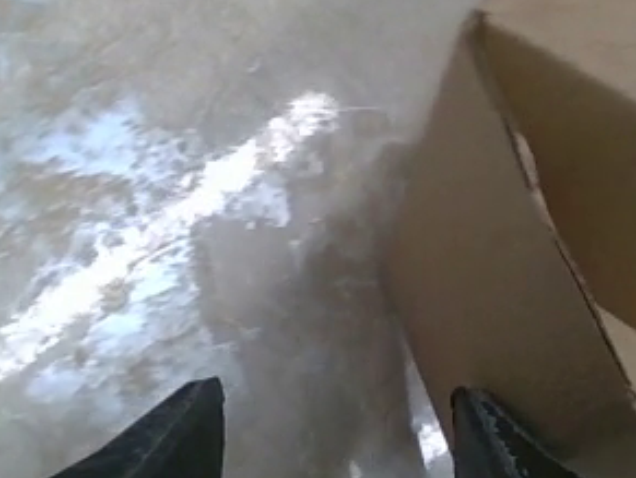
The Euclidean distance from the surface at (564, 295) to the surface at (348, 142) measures 0.091 meters.
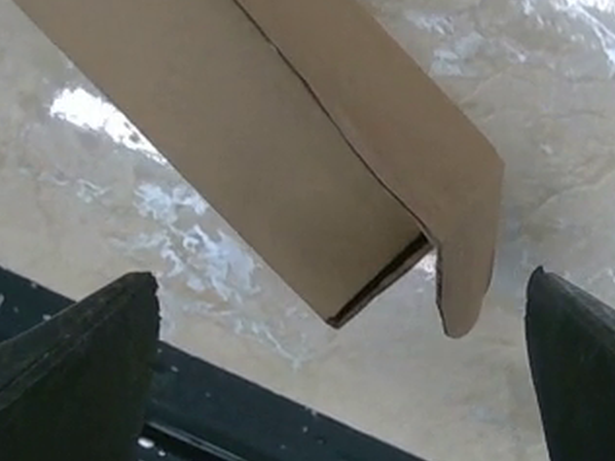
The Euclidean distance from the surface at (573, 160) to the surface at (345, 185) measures 0.111 meters.
